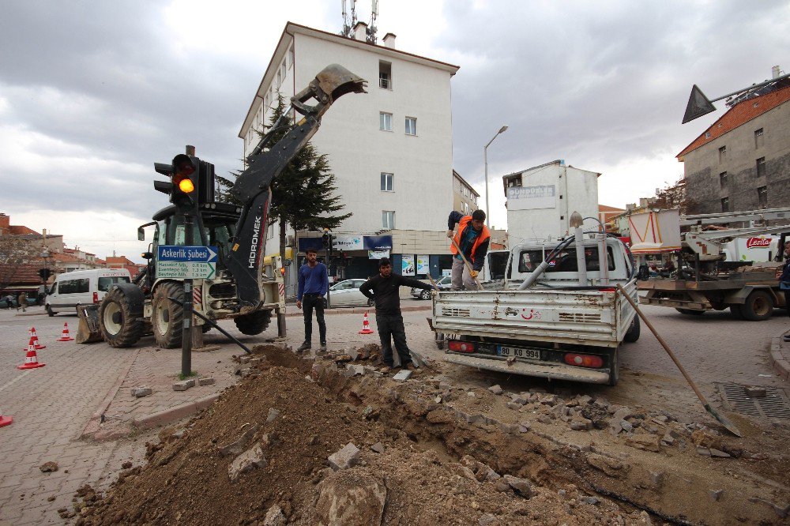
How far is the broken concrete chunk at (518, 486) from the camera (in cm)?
260.4
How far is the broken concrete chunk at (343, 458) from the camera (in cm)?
269.3
